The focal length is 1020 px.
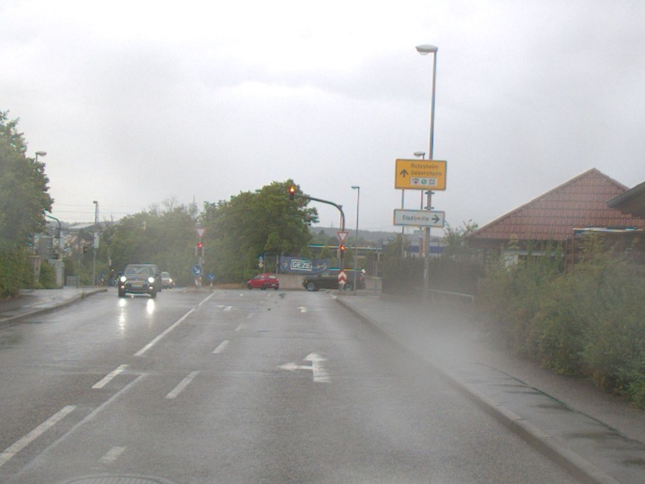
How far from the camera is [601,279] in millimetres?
13497

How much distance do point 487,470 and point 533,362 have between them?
767 cm

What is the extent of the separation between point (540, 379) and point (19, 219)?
82.4ft

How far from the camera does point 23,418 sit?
9.60 meters

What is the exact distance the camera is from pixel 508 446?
8.50m

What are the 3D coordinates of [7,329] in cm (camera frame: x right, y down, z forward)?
(-685, 181, 2212)

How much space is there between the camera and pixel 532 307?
16.1 m

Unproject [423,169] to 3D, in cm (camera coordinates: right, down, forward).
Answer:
(315, -213, 3178)

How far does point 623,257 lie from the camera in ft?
43.9

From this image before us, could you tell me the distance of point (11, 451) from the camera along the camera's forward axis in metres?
7.90

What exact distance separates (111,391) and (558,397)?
16.4ft

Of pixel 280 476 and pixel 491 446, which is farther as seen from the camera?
pixel 491 446

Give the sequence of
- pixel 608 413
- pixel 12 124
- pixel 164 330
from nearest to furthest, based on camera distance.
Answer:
pixel 608 413 < pixel 164 330 < pixel 12 124

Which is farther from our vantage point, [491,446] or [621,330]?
[621,330]

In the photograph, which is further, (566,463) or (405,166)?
(405,166)

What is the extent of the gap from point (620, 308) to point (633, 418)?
2.48 metres

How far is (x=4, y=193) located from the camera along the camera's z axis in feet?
99.3

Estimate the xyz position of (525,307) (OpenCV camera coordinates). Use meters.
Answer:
(3.21, 1.00, 16.17)

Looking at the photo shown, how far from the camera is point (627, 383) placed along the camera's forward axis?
1152cm

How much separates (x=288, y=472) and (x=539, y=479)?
1.81m

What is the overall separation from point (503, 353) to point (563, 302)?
291cm

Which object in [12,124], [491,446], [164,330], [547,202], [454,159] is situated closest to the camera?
[491,446]

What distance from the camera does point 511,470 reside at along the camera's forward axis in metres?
7.54
